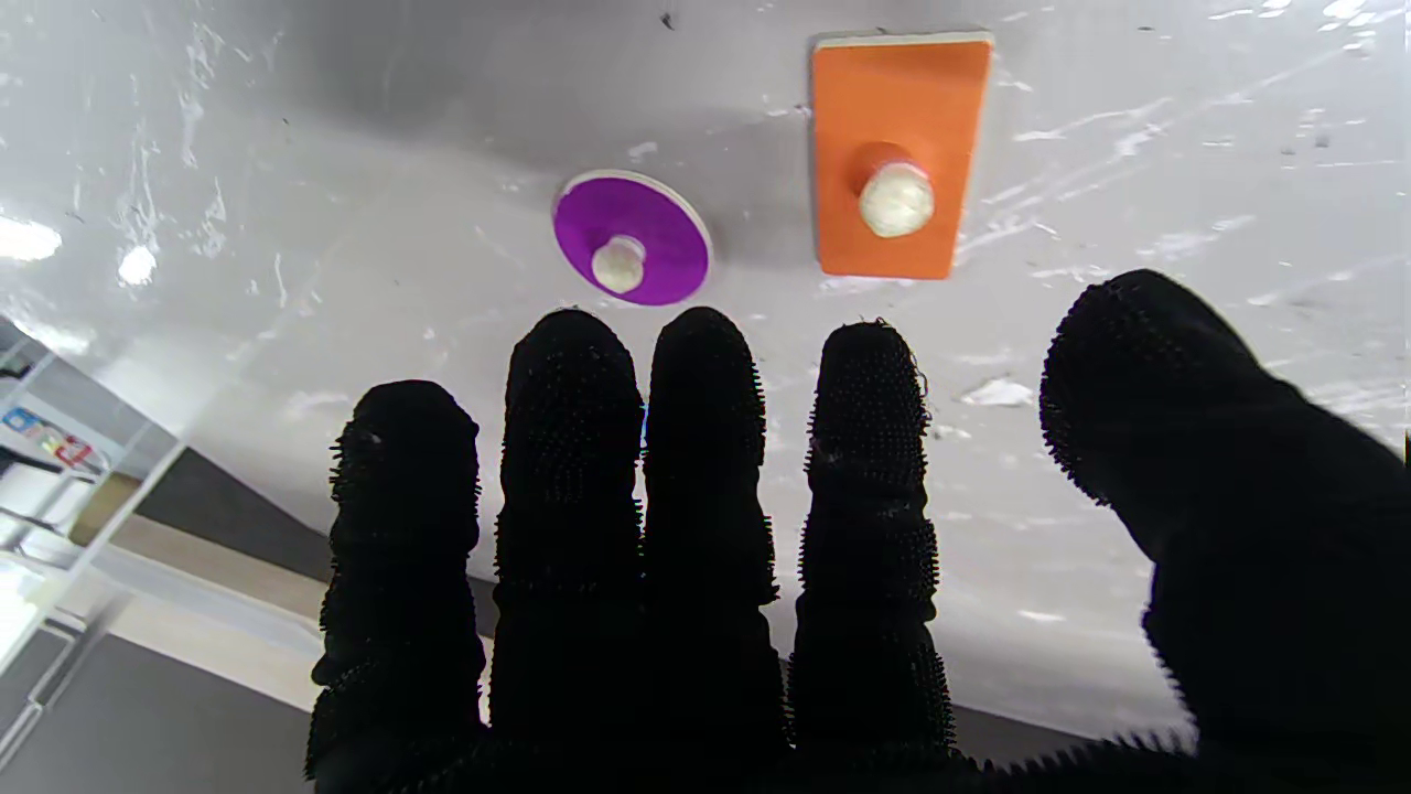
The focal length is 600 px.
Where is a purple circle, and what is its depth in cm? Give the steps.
Location: (610, 205)
Endpoints: (560, 197), (703, 280)
Size in pixels = √((703 - 560)² + (280 - 197)²) = 165 px
Actual size ≈ 4.2 cm
Depth = focal length · actual size / size in pixels = 600 · 4.2 / 165 = 15.3 cm
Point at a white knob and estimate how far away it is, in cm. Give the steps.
Location: (898, 200)
Endpoints: (888, 165), (905, 234)
Size in pixels = √((905 - 888)² + (234 - 165)²) = 71 px
Actual size ≈ 1.4 cm
Depth = focal length · actual size / size in pixels = 600 · 1.4 / 71 = 11.8 cm
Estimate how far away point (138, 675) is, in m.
0.521
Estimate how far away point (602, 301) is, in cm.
18.4
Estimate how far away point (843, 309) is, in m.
0.162
